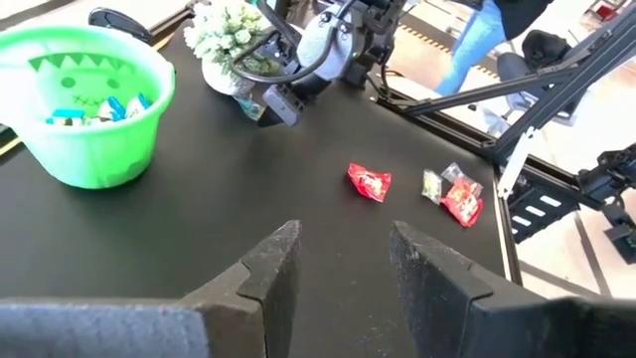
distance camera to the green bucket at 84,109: 0.40 m
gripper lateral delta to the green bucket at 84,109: Left: 0.31 m
